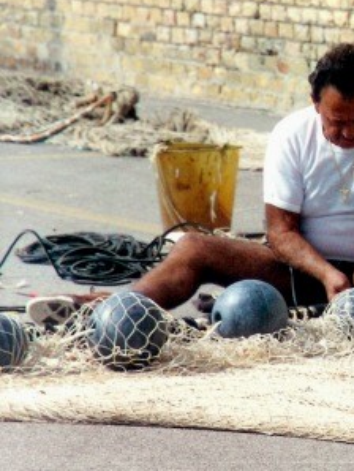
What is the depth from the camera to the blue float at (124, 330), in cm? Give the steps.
Edges: (90, 333), (169, 333)
Real size parallel to the image plane ≈ 29.9 cm
Size in pixels = 169 − 90 = 79 px
Focal length ≈ 3160 px
Distance from the camera = focal length × real size / size in pixels = 3160 × 29.9 / 79 = 1196.0 cm
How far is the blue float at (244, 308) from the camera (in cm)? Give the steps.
Edges: (211, 311), (288, 311)
Real size parallel to the image plane ≈ 30.6 cm
Size in pixels = 288 − 211 = 77 px
Distance from the camera = focal length × real size / size in pixels = 3160 × 30.6 / 77 = 1255.8 cm
